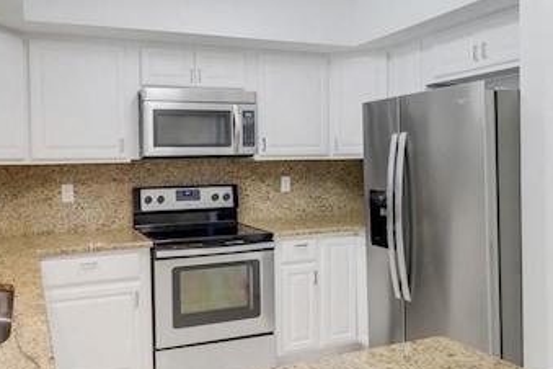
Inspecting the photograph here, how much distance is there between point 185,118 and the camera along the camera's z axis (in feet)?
9.21

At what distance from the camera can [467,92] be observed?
2.20 metres

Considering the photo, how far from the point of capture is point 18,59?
246cm

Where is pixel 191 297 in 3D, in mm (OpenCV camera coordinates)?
(-498, 645, 2661)

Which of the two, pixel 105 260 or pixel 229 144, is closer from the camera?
pixel 105 260

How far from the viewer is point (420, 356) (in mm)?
1028

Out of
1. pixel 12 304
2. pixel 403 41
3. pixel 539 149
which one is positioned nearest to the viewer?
pixel 12 304

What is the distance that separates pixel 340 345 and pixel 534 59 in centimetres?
199

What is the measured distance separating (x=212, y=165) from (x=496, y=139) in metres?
1.82

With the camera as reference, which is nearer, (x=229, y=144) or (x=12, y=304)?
(x=12, y=304)

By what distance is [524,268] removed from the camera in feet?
7.28

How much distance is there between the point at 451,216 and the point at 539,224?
0.33 meters

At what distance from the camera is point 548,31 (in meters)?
2.09

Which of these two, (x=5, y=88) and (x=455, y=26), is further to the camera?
(x=455, y=26)

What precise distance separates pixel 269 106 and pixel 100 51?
115cm

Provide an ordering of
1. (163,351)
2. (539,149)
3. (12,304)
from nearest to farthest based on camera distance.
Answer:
(12,304), (539,149), (163,351)

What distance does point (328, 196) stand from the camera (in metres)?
3.79

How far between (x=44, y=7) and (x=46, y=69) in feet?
1.22

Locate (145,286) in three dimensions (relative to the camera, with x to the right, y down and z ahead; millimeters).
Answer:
(-741, 569, 2572)

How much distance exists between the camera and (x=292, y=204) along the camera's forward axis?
12.0 ft

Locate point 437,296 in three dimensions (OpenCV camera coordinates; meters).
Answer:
(0.74, 0.52, 2.34)

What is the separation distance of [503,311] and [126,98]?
224cm

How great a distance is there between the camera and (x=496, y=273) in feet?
7.16
